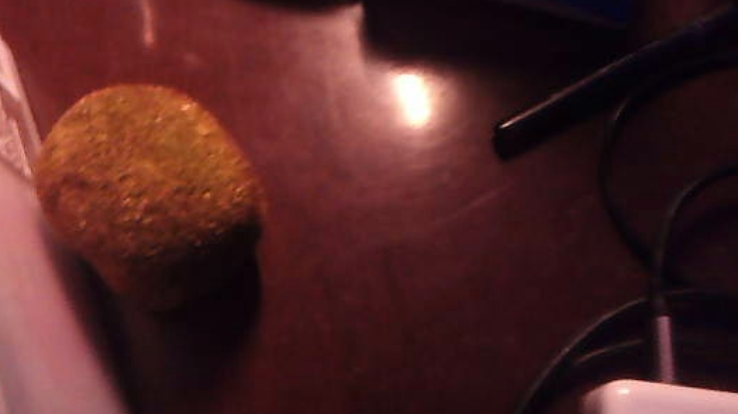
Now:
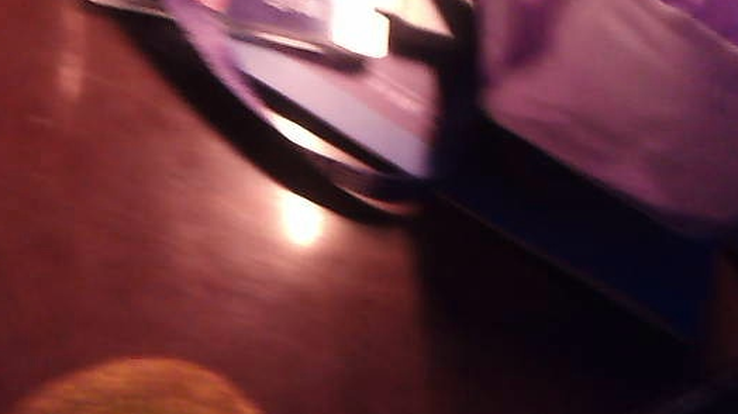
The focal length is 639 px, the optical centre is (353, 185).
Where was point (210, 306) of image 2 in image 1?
[200, 84]
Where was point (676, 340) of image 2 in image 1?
[607, 27]
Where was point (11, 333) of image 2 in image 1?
hidden
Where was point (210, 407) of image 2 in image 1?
[154, 98]
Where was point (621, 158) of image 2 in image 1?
out of view
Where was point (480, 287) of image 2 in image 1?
[414, 28]
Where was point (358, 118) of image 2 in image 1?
out of view
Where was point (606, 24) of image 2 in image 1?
out of view
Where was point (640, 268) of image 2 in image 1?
out of view
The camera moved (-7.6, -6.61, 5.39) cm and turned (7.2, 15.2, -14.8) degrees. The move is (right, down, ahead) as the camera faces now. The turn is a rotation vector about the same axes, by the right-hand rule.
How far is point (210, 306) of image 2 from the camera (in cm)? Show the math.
Same point in image 1: (200, 84)
Lens distortion: small
Without the rotation = (200, 84) rotated by (-7.2, -15.2, 14.8) degrees = (34, 97)
Disparity in y = 97 - 306 = -209 px
Pixels from centre = 97 - 185 = -88 px
Depth = (focal length * move down - pixels from centre * move ahead) / disparity = (639 * (-6.61) - (-88) * 5.39) / (-209) = (-4223.79 - (-474.32)) / (-209) = -3749.47 / (-209) = 17.9 cm
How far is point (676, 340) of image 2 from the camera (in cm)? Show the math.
Same point in image 1: (607, 27)
Lens distortion: small
Without the rotation = (607, 27) rotated by (-7.2, -15.2, 14.8) degrees = (443, 160)
Disparity in x = 443 - 676 = -233 px
Pixels from centre = 443 - 353 = 90 px
Depth = (focal length * move right - pixels from centre * move ahead) / disparity = (639 * (-7.6) - 90 * 5.39) / (-233) = (-4856.4 - 485.1) / (-233) = -5341.5 / (-233) = 22.9 cm
